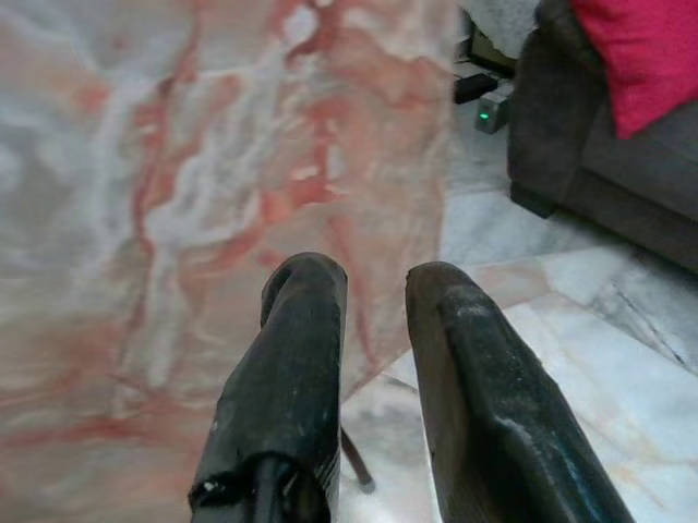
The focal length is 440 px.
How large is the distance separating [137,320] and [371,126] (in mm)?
264

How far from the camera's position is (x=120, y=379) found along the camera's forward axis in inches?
15.01

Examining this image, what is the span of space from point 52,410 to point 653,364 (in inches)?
41.34

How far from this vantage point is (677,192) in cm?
87.8

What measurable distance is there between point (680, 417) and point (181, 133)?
3.323ft

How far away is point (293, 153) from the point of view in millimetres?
373

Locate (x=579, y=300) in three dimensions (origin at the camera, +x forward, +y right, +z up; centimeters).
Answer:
(104.1, 55.9, -11.9)

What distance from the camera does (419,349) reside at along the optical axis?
88mm

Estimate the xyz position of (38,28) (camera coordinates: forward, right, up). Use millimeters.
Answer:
(231, -155, 113)

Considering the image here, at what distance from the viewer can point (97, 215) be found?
0.974ft

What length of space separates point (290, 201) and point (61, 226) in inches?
6.92

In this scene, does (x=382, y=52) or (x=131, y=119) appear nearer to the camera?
(x=131, y=119)

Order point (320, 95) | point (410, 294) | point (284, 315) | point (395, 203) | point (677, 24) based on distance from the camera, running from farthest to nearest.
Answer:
point (677, 24) > point (395, 203) > point (320, 95) > point (410, 294) > point (284, 315)

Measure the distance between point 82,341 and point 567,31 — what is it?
977 millimetres

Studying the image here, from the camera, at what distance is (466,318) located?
0.232 feet

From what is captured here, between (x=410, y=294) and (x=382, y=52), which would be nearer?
(x=410, y=294)

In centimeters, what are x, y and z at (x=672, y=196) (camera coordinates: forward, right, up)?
(89.0, 66.5, 10.6)

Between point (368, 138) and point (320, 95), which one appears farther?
point (368, 138)

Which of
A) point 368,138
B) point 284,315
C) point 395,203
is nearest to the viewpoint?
point 284,315

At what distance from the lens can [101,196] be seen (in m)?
0.29

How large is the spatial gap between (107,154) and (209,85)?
0.261ft

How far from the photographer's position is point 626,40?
80.7cm

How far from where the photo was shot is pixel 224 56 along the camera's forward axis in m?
0.30
